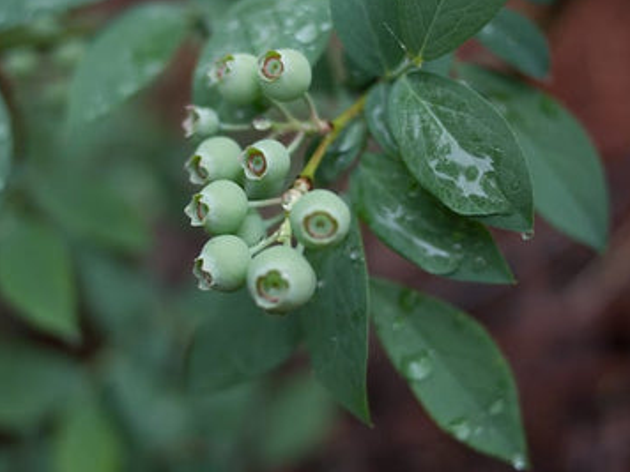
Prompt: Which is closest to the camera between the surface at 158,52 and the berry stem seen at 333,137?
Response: The berry stem seen at 333,137

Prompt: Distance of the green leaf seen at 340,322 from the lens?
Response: Approximately 172 mm

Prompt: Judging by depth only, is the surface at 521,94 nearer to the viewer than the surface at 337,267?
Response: No

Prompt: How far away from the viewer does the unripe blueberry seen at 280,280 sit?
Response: Approximately 159 mm

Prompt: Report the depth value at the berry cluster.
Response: Approximately 170 mm

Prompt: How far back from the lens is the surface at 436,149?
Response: Approximately 169 mm

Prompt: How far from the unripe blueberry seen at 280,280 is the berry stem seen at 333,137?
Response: Approximately 34 mm

